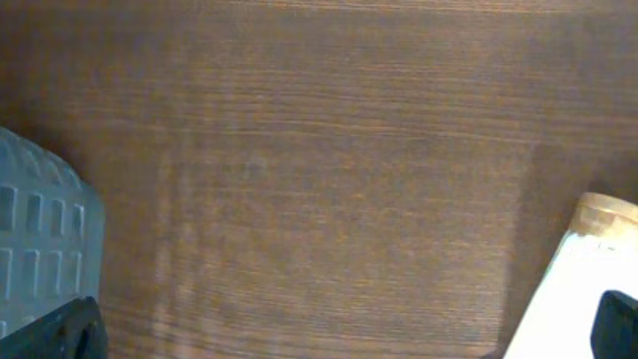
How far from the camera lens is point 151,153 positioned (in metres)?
0.405

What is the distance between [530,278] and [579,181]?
0.255 feet

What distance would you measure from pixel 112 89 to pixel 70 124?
0.045 meters

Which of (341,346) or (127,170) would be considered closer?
(341,346)

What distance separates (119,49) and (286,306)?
0.849 ft

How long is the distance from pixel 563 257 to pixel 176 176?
28.7 cm

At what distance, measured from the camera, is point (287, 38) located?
1.319 feet

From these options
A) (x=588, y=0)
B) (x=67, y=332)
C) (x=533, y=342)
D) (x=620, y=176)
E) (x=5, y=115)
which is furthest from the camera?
(x=5, y=115)

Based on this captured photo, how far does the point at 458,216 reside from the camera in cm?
35.2

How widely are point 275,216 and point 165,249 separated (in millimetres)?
88

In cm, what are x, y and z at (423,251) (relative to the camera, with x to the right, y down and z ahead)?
(7.5, 5.1, 35.2)

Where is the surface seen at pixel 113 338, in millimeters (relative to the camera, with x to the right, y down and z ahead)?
(-150, 116, 383)

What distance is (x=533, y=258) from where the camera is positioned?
1.105ft

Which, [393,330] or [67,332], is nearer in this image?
[67,332]

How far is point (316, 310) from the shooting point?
1.176ft

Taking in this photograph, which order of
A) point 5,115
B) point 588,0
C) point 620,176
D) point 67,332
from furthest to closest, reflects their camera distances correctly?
point 5,115, point 588,0, point 620,176, point 67,332

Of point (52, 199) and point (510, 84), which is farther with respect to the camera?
point (510, 84)

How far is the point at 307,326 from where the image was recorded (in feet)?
1.173

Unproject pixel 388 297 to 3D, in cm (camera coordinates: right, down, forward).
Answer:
(4.9, 8.2, 35.1)

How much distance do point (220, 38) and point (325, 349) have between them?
0.258 meters

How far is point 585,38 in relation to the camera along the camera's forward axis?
0.357 meters

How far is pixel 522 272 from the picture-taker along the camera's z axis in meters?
0.337

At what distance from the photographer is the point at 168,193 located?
1.299 ft
